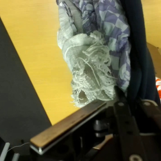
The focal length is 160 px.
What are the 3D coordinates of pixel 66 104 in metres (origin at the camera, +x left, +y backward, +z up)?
(0.078, -0.954, -0.139)

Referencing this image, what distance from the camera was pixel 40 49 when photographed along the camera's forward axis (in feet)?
2.39

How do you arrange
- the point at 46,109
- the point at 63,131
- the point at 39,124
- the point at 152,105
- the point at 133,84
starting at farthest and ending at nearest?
the point at 39,124
the point at 46,109
the point at 133,84
the point at 152,105
the point at 63,131

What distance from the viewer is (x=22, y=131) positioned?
2.60 meters

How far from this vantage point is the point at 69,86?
33.76 inches

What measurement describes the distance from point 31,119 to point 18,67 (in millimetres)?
907

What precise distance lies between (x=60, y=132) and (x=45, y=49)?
66.3 centimetres

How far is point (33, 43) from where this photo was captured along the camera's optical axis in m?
0.71

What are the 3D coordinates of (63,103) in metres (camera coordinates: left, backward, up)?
(0.094, -0.947, -0.129)

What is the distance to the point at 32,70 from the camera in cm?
80.5

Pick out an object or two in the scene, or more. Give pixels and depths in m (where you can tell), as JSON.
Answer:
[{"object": "navy cloth", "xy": [143, 73], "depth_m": 0.141}, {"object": "purple-checked cloth", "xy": [119, 33]}, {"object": "pale fringed cloth", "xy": [76, 49]}]

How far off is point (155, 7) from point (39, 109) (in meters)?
1.95

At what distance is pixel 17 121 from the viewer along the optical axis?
2449 mm

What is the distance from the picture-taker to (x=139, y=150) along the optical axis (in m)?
0.07

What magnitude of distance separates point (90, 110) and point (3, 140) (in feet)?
10.45

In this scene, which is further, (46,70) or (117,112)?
(46,70)

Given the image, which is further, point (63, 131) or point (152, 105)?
point (152, 105)

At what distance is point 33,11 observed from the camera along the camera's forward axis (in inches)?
24.46
